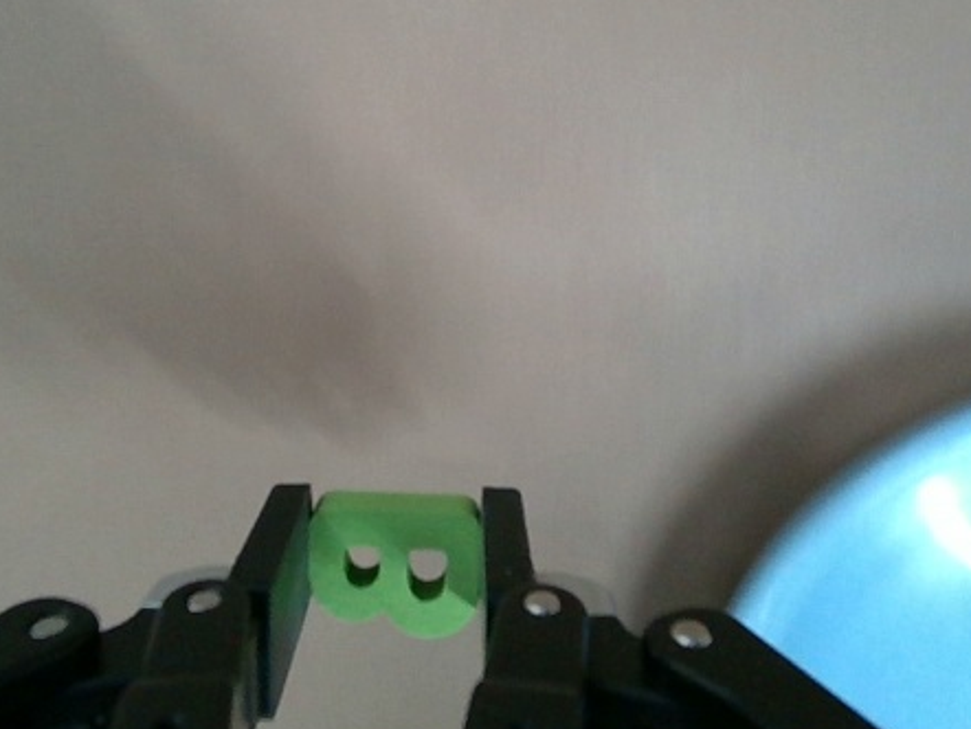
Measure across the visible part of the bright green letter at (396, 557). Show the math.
Physical size ≈ 2.2 cm
Endpoints: (394, 623), (399, 492)
Size in the image = √((399 − 394)² + (623 − 492)²) = 131 px
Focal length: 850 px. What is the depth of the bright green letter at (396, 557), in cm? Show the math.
Distance = focal length × physical size ÷ size in the image = 850 × 2.2 ÷ 131 = 14.3 cm
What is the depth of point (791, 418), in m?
0.209
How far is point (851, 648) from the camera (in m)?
0.220
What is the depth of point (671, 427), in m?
0.209
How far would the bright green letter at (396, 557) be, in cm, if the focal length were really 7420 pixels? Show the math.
Distance = focal length × physical size ÷ size in the image = 7420 × 2.2 ÷ 131 = 124.6 cm
